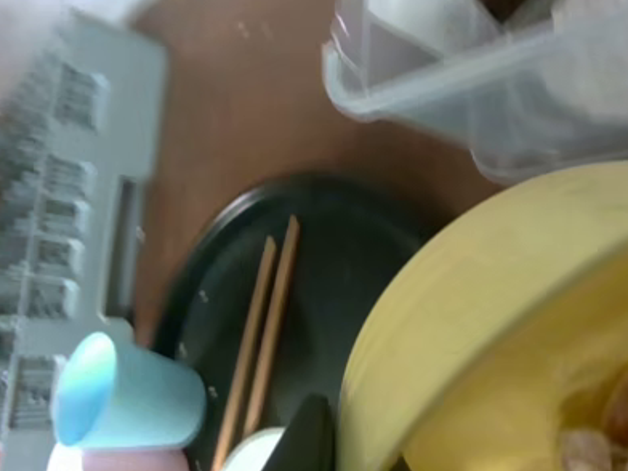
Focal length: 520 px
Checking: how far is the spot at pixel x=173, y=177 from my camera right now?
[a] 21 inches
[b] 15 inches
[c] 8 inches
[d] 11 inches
[a] 21 inches
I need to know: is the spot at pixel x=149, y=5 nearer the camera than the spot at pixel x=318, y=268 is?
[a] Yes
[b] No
[b] No
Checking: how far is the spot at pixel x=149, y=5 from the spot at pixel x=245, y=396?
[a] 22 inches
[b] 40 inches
[a] 22 inches
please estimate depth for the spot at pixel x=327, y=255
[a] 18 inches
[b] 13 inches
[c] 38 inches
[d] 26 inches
[b] 13 inches
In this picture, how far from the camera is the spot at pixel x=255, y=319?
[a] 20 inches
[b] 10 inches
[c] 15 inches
[c] 15 inches
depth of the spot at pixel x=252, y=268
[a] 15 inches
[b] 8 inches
[a] 15 inches
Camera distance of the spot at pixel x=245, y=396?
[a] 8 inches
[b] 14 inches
[b] 14 inches
